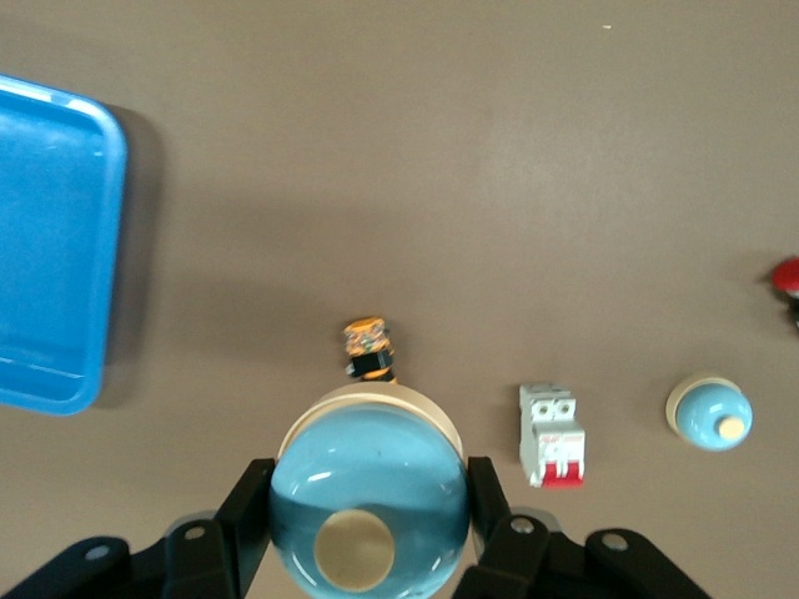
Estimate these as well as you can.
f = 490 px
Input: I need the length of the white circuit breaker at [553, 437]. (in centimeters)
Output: 8.2 centimeters, roughly.
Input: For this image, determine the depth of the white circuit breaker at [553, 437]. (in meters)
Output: It's 0.373 meters away.
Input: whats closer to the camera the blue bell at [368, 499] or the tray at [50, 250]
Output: That would be the blue bell.
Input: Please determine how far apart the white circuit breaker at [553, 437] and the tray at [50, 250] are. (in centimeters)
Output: Somewhere around 44.1 centimeters.
